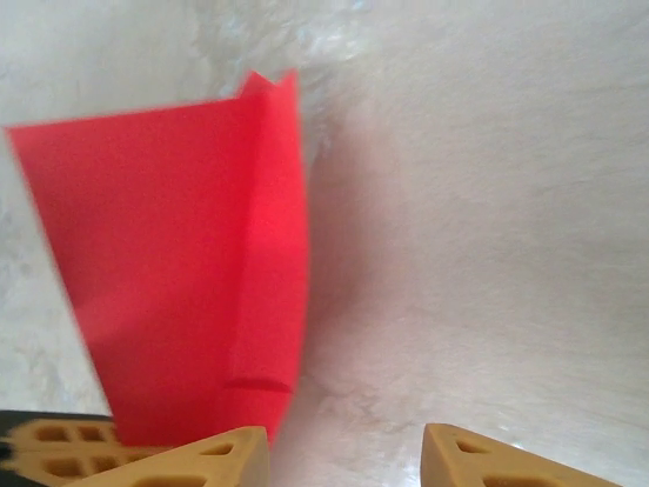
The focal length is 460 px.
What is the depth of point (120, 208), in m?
0.14
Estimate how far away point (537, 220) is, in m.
0.13
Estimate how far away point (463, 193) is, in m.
0.14
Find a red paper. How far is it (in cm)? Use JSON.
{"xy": [172, 208], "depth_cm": 14.3}
